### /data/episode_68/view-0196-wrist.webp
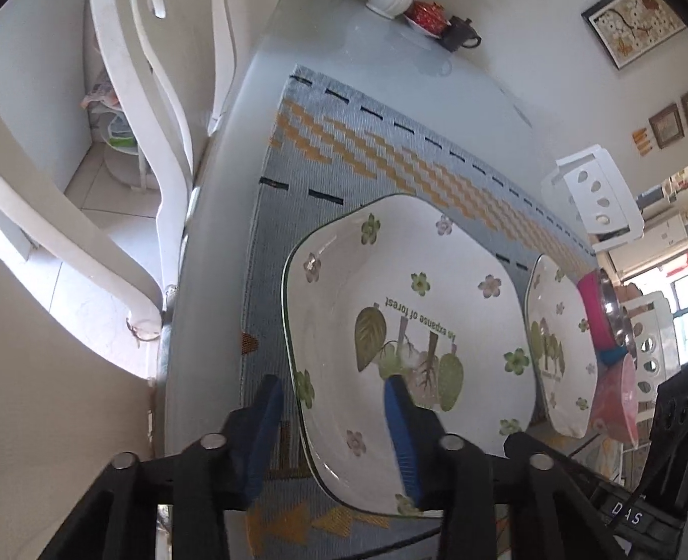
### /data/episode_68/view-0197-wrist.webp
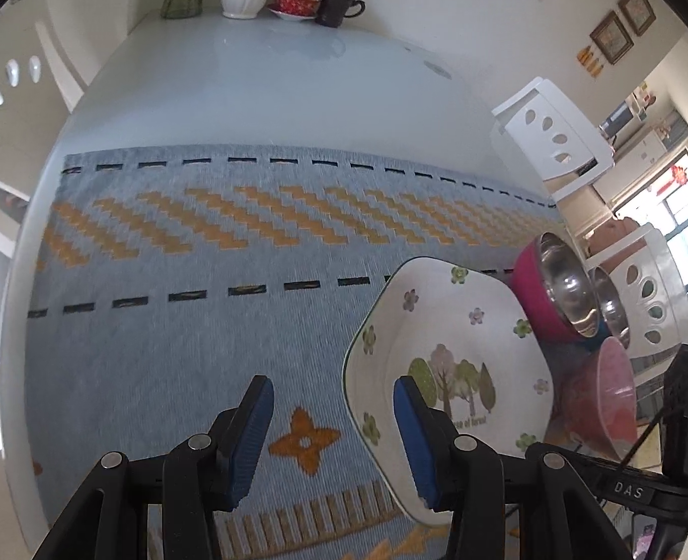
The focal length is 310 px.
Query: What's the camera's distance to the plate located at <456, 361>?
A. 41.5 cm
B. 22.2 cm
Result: B.
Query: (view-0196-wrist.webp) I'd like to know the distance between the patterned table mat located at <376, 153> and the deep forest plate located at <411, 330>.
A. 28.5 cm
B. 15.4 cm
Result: B.
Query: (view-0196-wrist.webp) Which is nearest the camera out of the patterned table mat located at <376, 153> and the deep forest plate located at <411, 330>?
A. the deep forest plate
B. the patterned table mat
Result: A.
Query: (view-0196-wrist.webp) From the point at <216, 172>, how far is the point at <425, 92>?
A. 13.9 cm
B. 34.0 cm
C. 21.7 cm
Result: B.
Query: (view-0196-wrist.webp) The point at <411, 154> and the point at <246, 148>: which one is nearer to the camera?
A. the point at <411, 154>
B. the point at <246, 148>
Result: B.
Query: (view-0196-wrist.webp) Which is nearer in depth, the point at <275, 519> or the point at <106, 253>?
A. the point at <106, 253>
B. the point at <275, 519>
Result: B.
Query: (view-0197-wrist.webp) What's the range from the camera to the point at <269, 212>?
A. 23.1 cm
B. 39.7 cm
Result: A.
